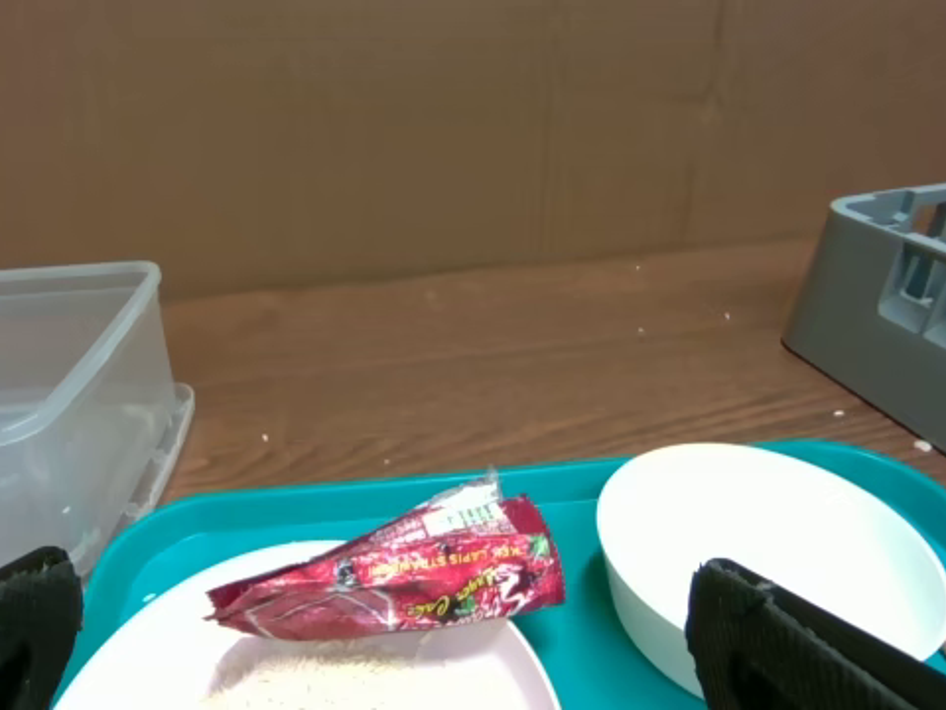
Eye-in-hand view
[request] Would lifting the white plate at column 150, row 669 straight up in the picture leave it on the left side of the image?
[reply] Yes.
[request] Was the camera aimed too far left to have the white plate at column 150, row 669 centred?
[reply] No.
